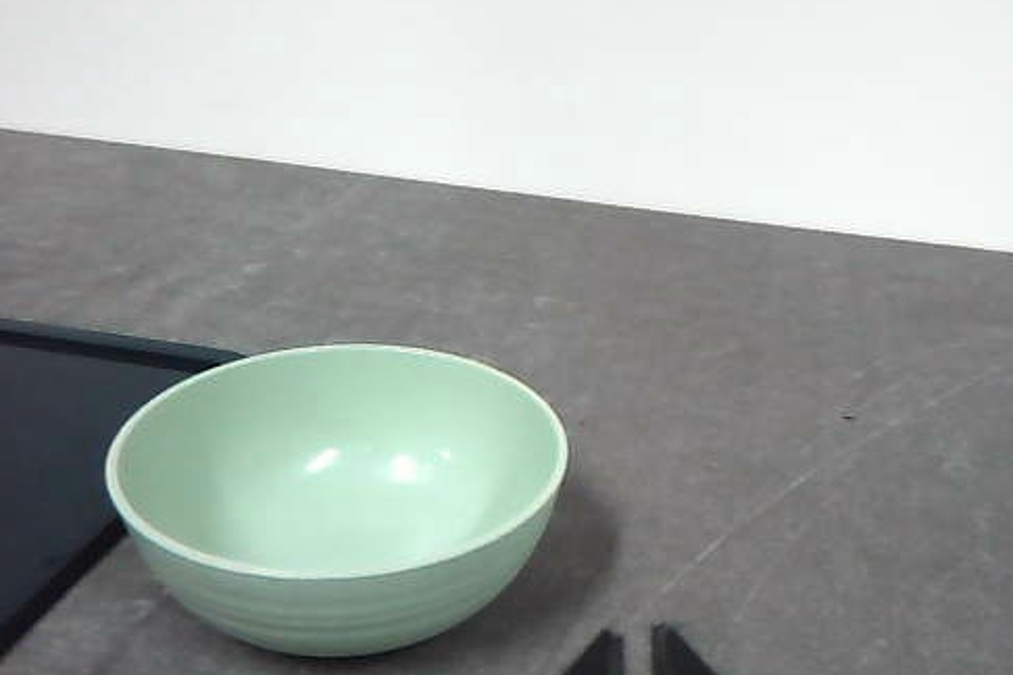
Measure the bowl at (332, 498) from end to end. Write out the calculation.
Physical size ≈ 12.1 cm
Endpoints: (111, 500), (553, 500)
Size in the image = 553 − 111 = 442 px
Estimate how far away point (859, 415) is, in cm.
46.8
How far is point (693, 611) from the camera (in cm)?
33.1
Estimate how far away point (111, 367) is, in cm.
42.8
